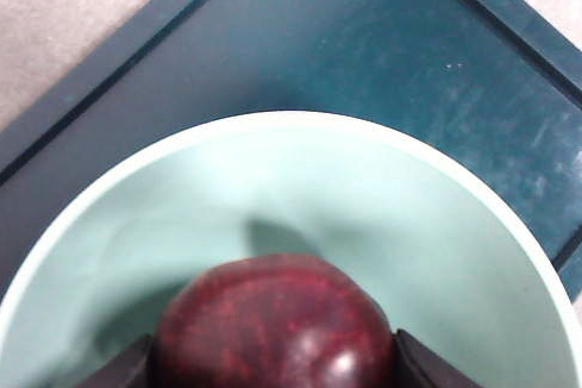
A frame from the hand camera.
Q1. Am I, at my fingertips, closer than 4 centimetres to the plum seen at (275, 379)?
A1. yes

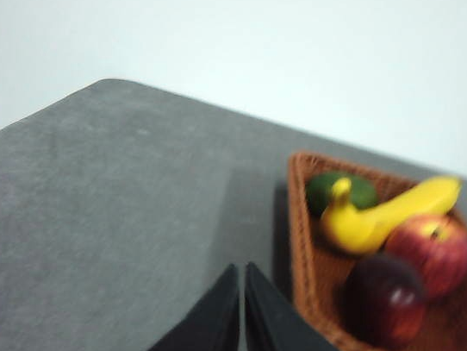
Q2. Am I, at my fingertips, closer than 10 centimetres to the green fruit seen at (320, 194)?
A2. no

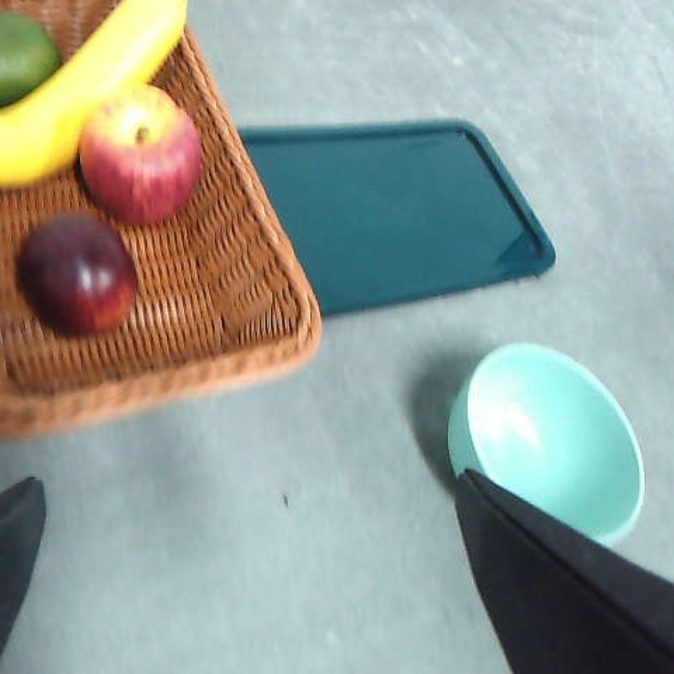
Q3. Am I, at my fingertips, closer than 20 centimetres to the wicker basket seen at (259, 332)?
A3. no

